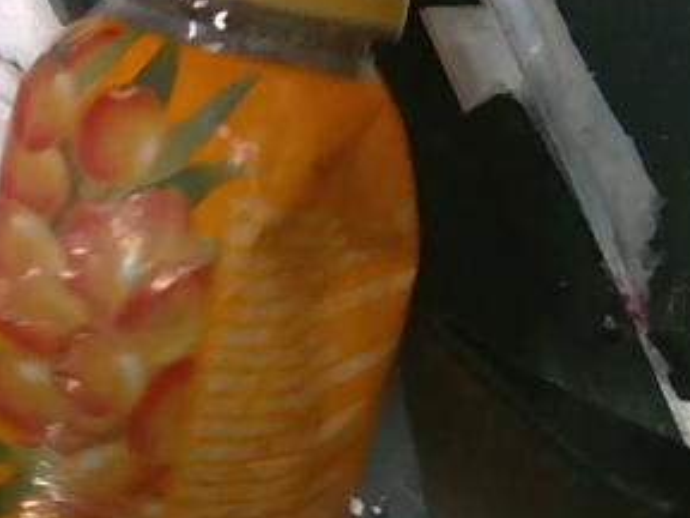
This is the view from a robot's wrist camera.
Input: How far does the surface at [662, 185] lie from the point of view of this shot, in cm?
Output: about 13.7 cm
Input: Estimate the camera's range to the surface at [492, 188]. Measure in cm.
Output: about 14.3 cm
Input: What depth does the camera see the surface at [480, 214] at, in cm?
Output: about 14.5 cm
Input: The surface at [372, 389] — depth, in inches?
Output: about 4.7 in
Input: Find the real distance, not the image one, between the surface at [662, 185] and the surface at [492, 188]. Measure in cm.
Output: about 2.3 cm
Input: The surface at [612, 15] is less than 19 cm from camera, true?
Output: yes
